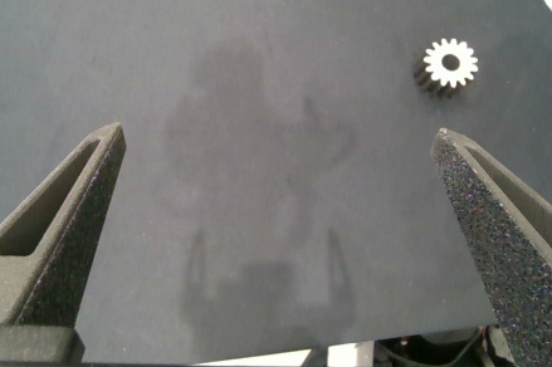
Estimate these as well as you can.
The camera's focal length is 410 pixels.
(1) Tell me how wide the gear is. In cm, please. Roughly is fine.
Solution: 4
